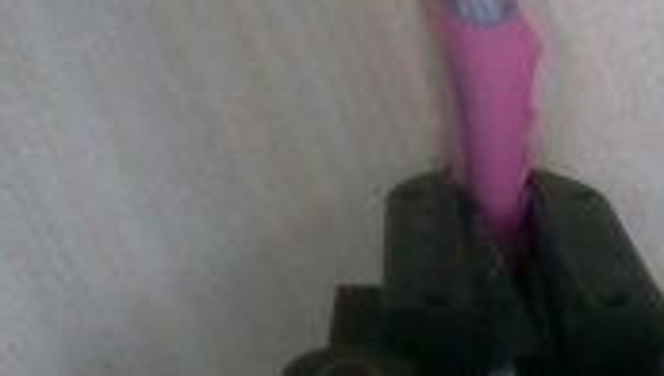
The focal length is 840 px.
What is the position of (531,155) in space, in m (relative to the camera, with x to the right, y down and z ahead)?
(0.022, -0.004, 0.090)

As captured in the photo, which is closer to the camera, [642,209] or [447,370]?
[447,370]

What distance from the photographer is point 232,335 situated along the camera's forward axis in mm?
116

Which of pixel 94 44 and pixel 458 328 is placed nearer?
pixel 458 328

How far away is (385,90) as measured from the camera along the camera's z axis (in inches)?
4.09

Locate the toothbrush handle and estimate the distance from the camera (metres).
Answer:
(493, 109), 0.087 metres

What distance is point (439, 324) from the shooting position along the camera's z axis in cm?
7.4

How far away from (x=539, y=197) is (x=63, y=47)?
61 millimetres

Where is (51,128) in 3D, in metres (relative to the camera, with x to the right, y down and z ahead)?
(-0.035, -0.008, 0.109)

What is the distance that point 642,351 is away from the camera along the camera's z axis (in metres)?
0.072

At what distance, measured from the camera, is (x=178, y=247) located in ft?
0.370

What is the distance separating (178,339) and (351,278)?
0.026m

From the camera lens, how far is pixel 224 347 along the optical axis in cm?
11.6

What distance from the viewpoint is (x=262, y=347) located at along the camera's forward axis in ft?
0.380

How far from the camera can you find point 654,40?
0.099 metres

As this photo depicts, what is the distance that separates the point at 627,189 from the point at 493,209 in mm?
27

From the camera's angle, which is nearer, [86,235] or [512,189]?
[512,189]

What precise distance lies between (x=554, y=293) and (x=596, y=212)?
14mm
